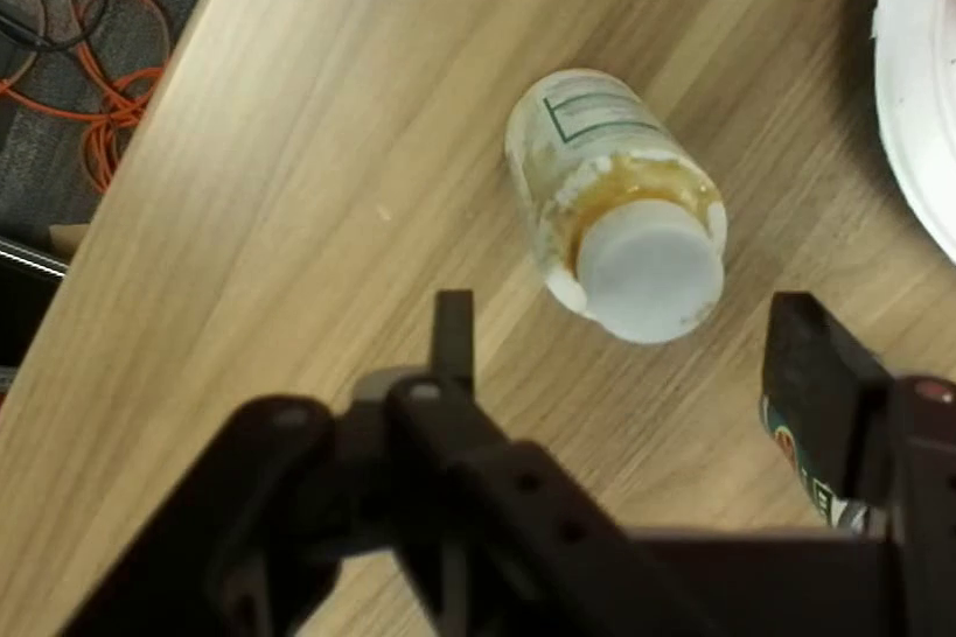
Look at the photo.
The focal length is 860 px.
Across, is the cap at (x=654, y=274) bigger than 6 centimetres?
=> No.
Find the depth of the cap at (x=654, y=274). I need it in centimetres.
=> 16 centimetres.
